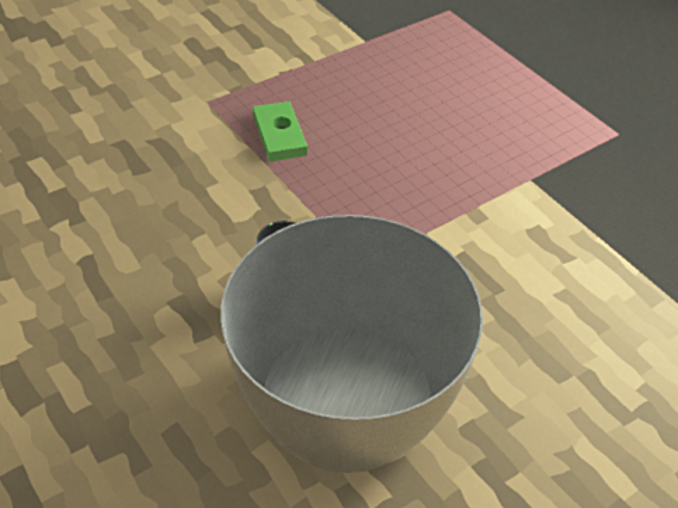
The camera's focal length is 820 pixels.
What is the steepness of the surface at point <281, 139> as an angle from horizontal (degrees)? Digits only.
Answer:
0
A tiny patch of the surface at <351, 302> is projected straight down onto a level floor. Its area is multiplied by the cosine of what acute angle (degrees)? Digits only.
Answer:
72
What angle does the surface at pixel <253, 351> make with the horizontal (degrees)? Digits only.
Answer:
74
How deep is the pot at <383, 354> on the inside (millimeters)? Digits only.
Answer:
106
